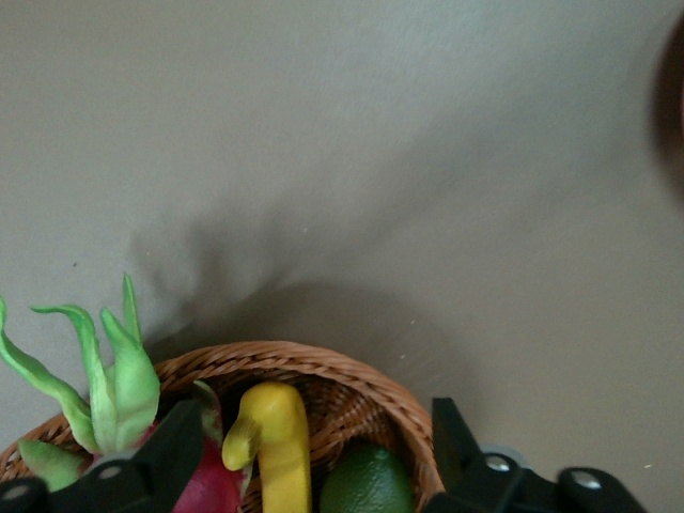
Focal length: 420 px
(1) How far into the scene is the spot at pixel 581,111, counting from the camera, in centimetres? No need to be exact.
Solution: 27 cm or so.
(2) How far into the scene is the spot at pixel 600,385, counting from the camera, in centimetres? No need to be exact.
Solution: 32 cm or so.
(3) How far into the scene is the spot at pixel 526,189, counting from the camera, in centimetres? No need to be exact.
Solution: 28 cm or so.
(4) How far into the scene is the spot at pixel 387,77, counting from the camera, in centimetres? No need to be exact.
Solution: 26 cm or so.
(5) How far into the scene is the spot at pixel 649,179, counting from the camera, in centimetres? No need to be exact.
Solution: 28 cm or so.
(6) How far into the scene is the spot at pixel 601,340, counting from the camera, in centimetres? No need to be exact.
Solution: 31 cm or so.
